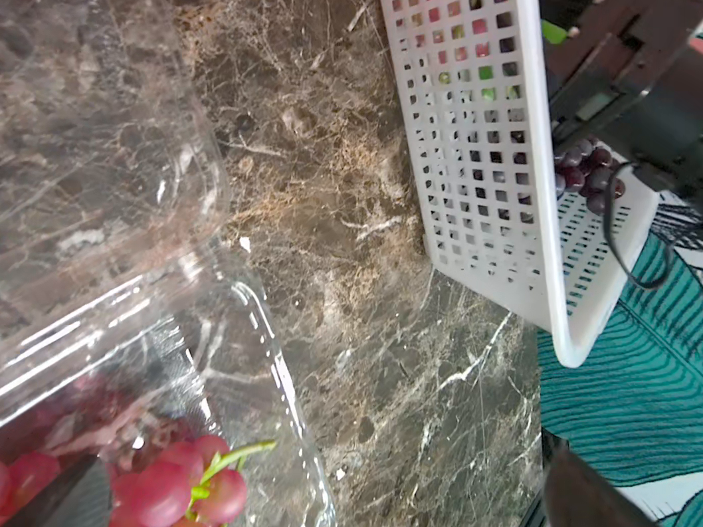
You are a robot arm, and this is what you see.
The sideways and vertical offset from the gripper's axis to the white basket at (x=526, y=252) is 11cm right and 3cm down.
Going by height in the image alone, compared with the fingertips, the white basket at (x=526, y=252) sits higher.
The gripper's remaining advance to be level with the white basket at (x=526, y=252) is 14cm.
